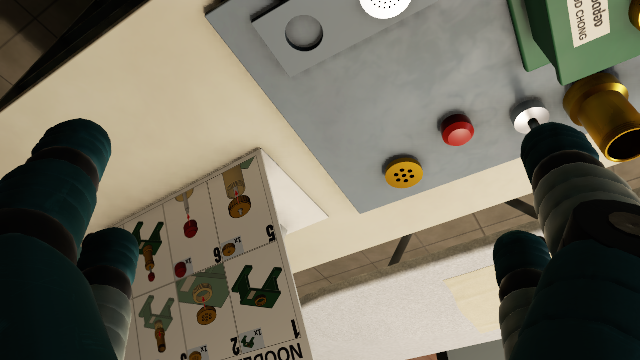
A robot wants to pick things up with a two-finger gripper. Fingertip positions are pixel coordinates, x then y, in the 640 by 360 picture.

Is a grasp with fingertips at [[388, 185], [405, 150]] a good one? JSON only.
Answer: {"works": true}

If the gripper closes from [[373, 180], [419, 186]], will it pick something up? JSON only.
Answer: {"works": false, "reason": "slips"}

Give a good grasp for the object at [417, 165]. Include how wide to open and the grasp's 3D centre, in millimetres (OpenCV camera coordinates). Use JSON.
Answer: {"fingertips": [[377, 174], [428, 164]], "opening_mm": 78, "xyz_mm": [126, -16, 633]}

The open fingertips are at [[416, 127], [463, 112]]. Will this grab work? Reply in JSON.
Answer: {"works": false, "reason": "slips"}

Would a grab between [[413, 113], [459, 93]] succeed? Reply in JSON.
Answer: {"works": false, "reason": "misses"}

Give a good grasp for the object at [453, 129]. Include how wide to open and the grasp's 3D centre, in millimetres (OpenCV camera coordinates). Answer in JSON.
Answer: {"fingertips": [[432, 134], [478, 117]], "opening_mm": 63, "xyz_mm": [185, -73, 570]}

